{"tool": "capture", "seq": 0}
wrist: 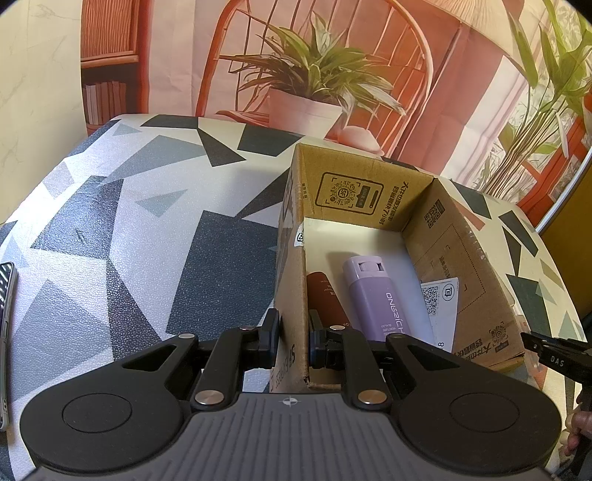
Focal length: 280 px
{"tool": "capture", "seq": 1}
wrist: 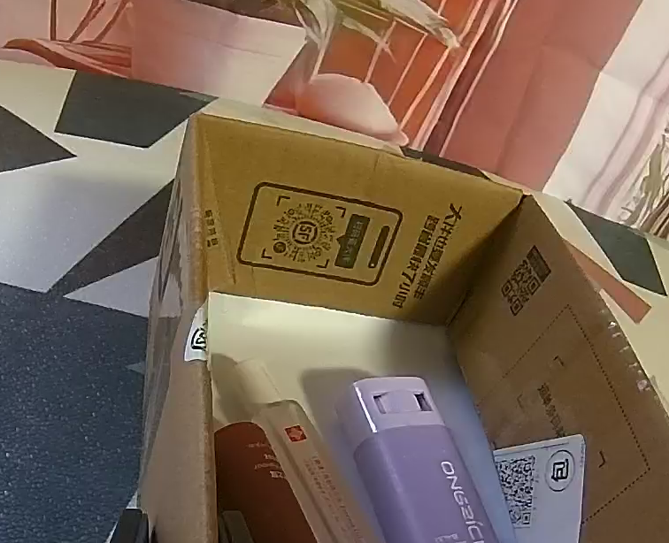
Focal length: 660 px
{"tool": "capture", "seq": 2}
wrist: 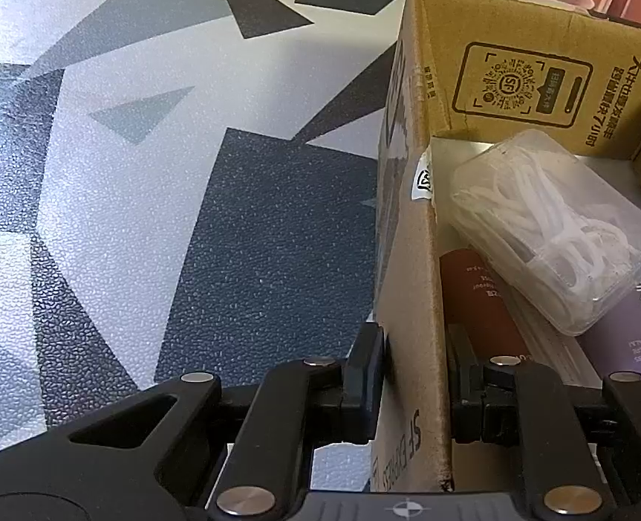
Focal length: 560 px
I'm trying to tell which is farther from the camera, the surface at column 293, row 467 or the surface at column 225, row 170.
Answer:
The surface at column 225, row 170
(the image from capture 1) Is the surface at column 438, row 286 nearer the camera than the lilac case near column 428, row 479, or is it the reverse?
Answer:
The lilac case near column 428, row 479
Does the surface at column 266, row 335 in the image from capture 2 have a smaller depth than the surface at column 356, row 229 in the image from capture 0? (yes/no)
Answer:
Yes
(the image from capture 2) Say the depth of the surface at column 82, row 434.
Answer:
Roughly 76 mm
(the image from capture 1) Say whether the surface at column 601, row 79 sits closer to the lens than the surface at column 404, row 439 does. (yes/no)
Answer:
No
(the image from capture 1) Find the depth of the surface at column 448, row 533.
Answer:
Roughly 211 mm
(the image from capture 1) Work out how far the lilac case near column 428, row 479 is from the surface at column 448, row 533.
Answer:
Roughly 24 mm
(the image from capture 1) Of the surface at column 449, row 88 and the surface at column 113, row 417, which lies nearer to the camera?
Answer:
The surface at column 113, row 417
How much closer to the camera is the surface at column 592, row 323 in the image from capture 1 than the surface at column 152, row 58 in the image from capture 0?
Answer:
130 mm
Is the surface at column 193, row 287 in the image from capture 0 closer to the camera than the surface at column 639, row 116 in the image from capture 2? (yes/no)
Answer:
Yes
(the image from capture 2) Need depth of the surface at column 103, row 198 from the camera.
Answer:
Roughly 245 mm
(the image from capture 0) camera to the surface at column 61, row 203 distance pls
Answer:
Roughly 235 mm
